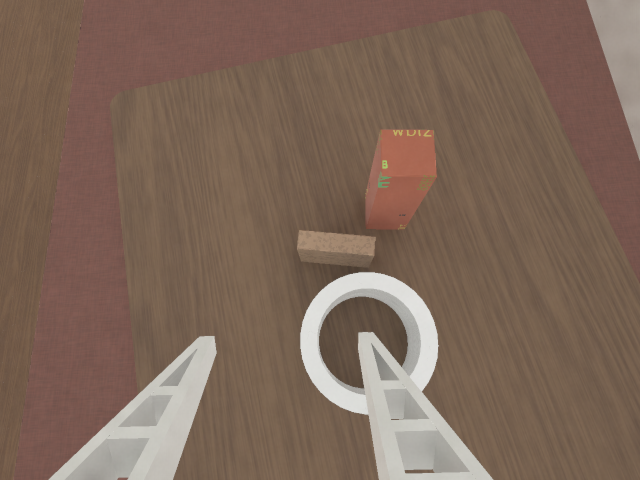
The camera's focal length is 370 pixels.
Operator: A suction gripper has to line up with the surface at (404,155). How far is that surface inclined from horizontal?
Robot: 0°
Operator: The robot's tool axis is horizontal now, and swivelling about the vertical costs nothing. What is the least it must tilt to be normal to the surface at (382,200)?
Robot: 0°
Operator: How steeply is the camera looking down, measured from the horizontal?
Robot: 74°
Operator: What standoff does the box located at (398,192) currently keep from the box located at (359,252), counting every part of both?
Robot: 21 mm
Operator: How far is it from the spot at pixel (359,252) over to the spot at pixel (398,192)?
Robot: 57 mm
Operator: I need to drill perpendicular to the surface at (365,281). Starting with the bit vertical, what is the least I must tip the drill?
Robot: 0°
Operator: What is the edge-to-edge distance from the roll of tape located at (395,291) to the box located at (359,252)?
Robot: 14 mm
